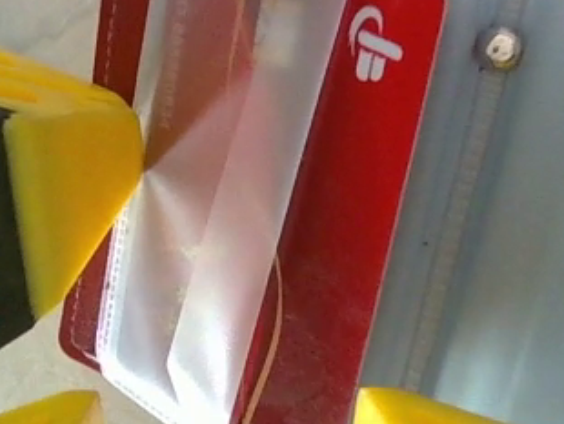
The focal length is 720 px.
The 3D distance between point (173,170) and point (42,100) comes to 3.0cm.
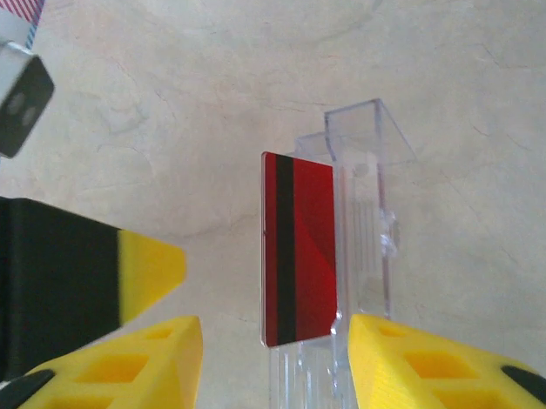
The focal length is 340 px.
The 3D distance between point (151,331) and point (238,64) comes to 26.6cm.
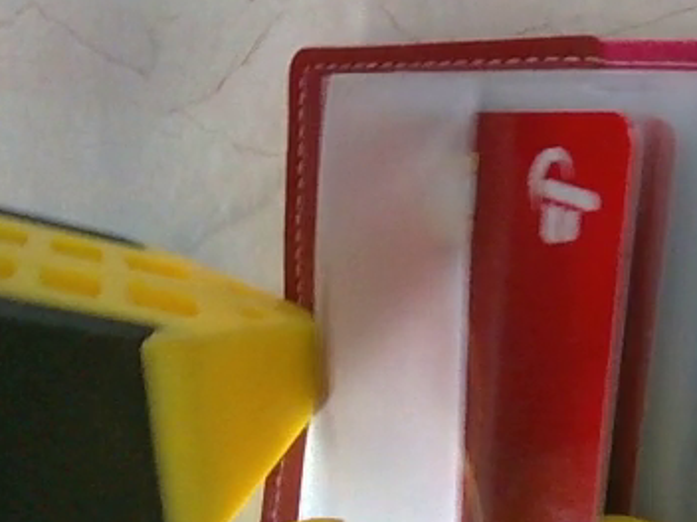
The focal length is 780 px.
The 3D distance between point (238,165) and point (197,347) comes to 6.1cm.
